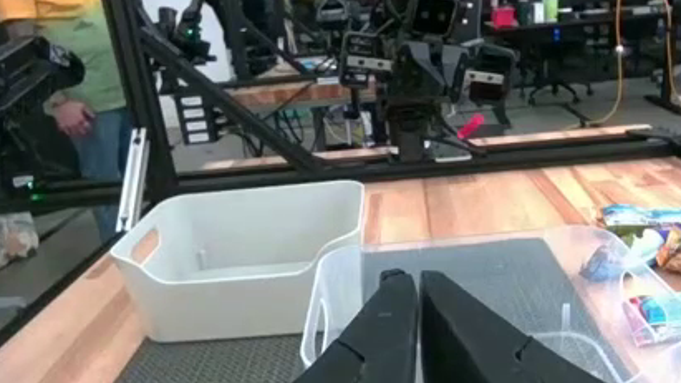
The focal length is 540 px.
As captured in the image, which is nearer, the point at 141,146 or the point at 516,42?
the point at 141,146

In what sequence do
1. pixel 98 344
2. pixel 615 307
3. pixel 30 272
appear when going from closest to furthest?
pixel 615 307 < pixel 98 344 < pixel 30 272

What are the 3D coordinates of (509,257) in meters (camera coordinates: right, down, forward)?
(0.131, 0.051, 0.408)

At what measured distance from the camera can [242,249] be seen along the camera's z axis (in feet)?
1.777

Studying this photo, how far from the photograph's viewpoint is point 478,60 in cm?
57.5

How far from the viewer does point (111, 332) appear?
0.466 meters

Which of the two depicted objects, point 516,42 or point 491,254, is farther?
point 516,42

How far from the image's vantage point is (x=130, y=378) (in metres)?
0.397

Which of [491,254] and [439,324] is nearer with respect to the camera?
[439,324]

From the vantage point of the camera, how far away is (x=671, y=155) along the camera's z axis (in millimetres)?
710

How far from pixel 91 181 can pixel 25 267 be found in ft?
7.684

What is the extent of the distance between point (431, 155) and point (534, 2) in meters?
3.877

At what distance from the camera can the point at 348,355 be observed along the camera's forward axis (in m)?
0.070

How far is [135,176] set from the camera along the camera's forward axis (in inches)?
29.01

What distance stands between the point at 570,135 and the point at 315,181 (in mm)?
419

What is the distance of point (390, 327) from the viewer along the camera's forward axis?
7.8 centimetres

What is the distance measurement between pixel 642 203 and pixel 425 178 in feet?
0.913

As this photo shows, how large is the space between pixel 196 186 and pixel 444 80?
41.2 centimetres

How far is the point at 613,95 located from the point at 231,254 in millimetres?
5090

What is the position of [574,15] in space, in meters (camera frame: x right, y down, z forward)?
(1.846, -1.384, 4.159)

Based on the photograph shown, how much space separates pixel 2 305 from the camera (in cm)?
231.4

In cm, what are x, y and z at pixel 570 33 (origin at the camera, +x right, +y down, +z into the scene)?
(188.0, -128.2, 429.8)

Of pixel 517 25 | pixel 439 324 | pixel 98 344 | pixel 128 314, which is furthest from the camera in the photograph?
pixel 517 25
